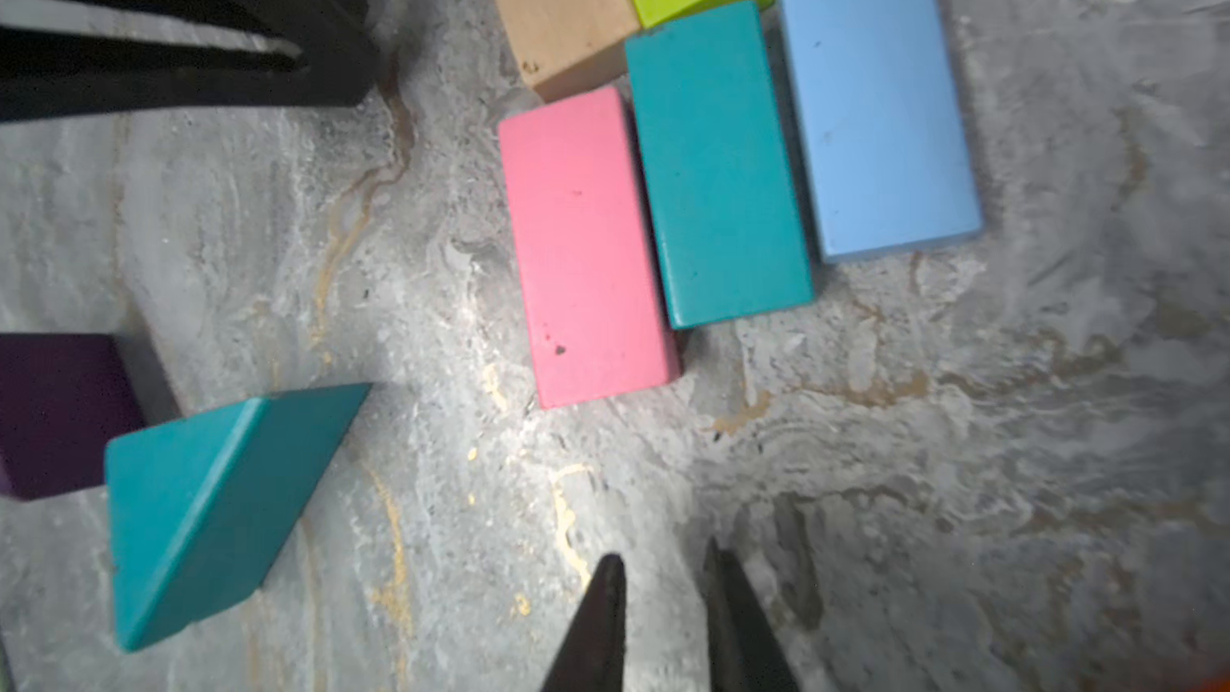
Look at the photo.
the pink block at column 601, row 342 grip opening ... 2.8 cm
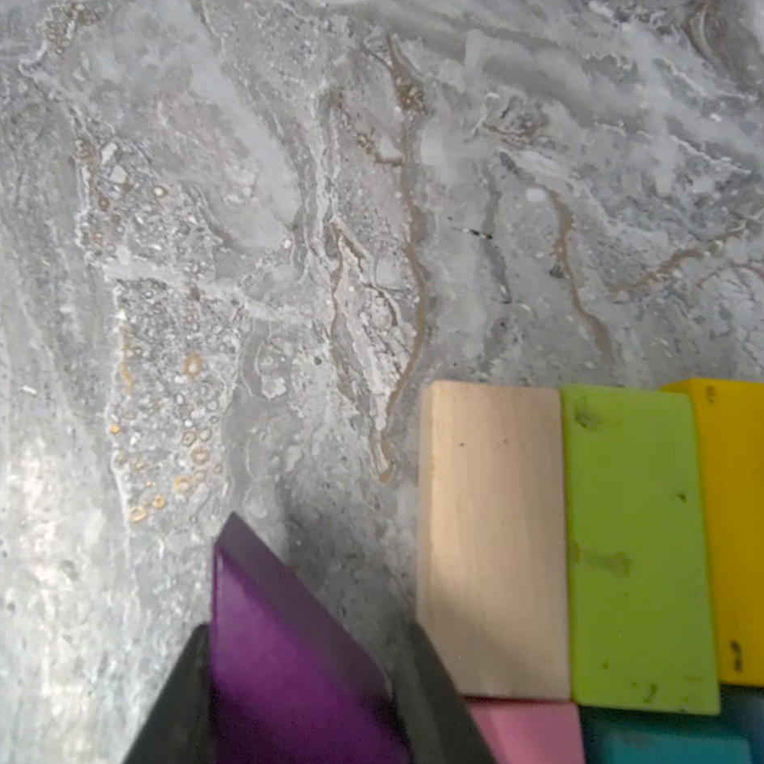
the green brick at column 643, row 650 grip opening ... 3.0 cm
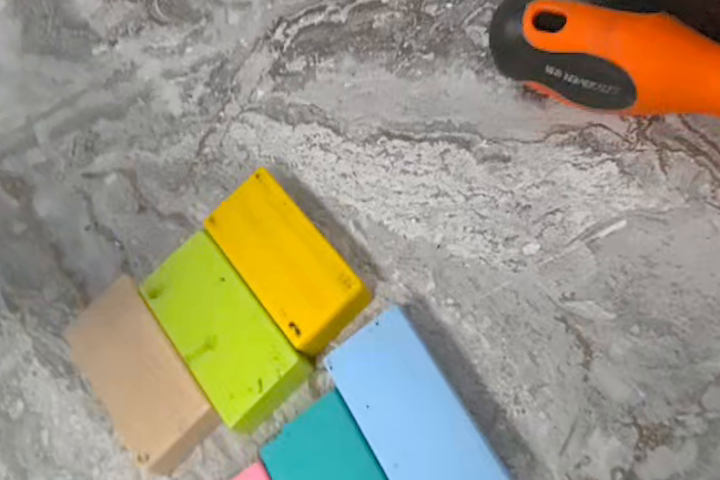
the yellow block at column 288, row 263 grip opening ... 2.9 cm
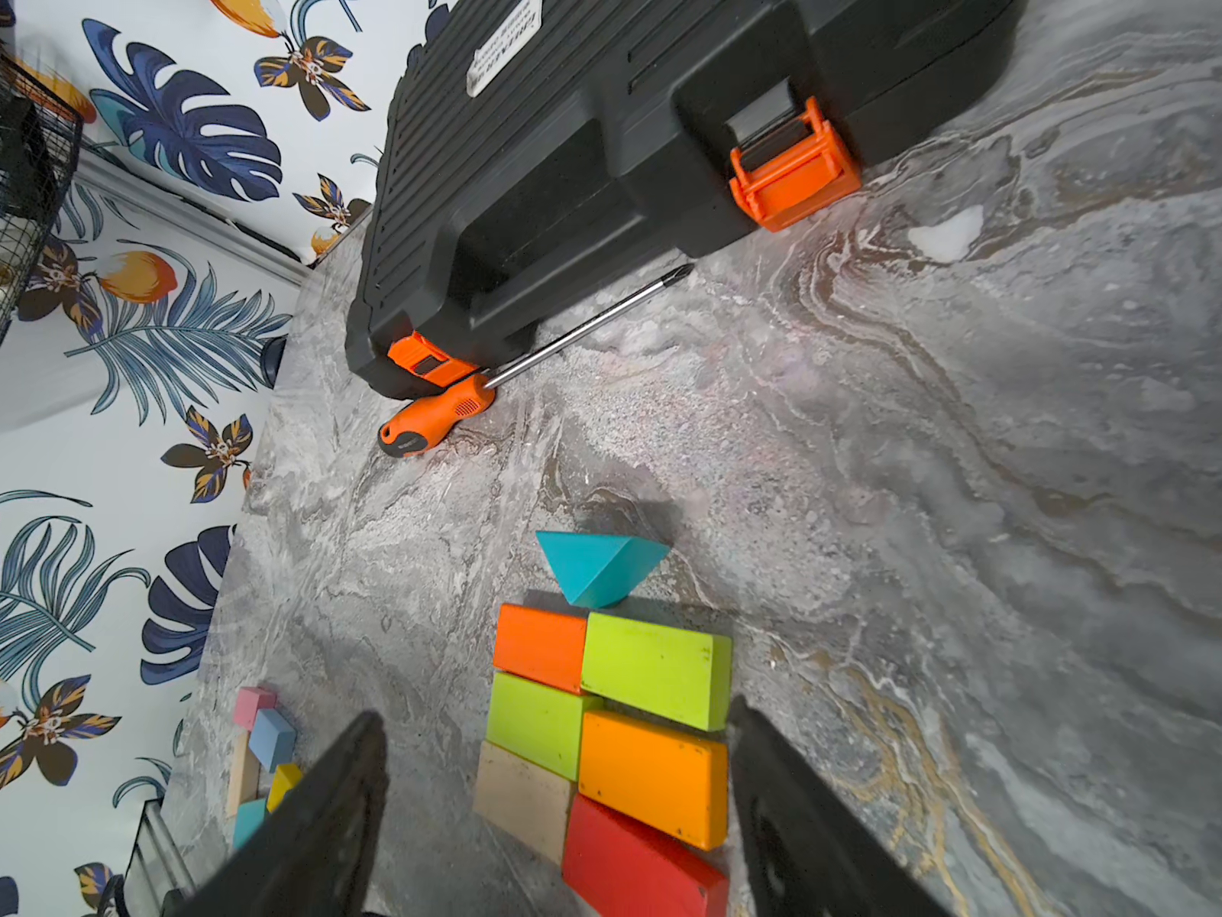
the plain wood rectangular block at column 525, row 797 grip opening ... 3.2 cm
